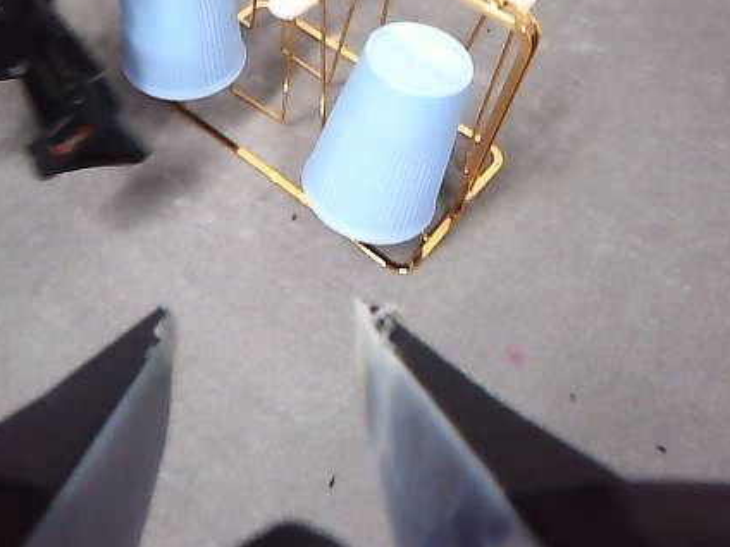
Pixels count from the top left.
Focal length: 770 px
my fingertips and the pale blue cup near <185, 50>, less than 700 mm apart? Yes
